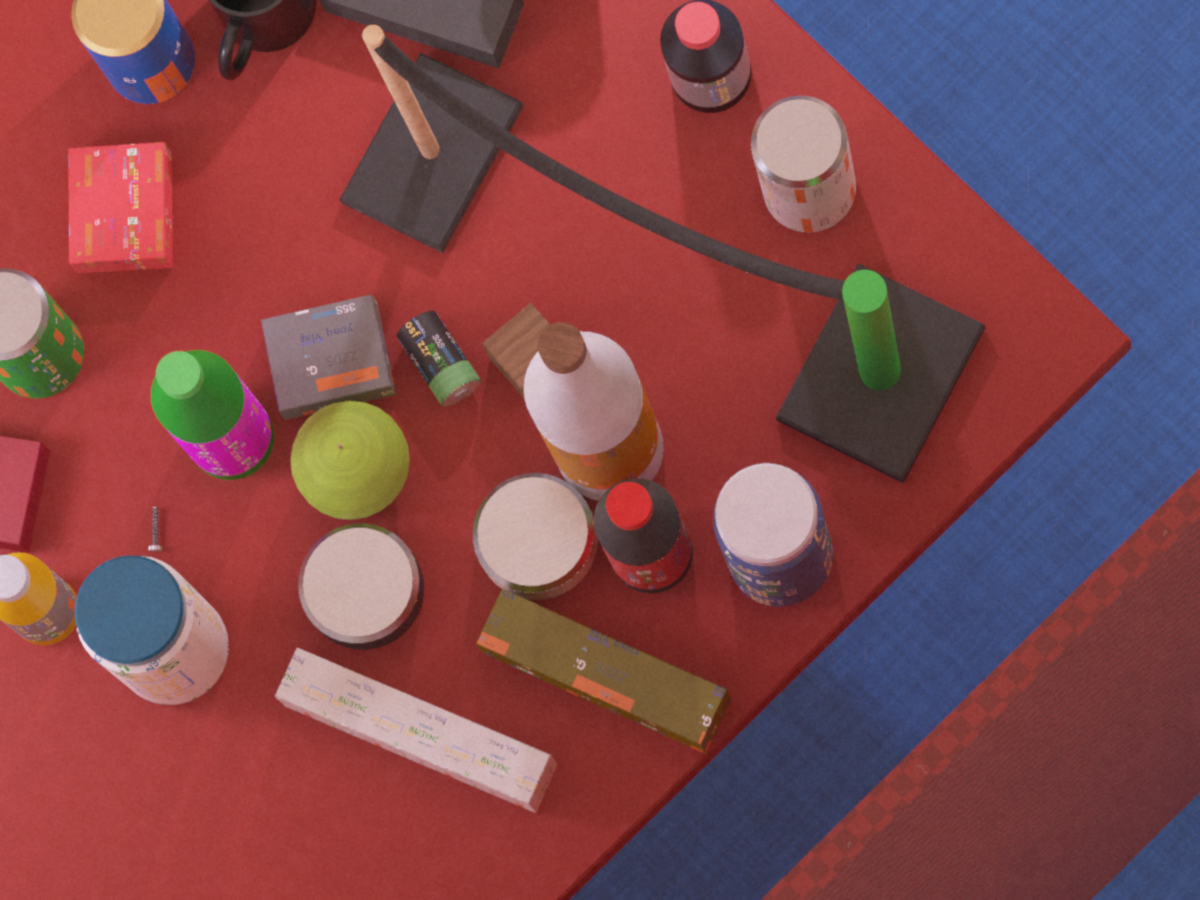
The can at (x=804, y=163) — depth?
about 311 centimetres
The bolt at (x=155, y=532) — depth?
about 322 centimetres
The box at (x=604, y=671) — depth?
about 313 centimetres
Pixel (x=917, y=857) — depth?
about 280 centimetres
